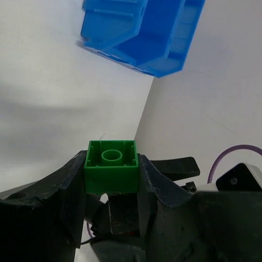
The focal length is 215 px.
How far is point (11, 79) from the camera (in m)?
0.293
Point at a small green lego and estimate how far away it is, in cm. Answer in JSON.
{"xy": [111, 165], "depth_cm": 13.2}
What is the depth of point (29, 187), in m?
0.084
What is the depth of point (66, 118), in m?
0.420
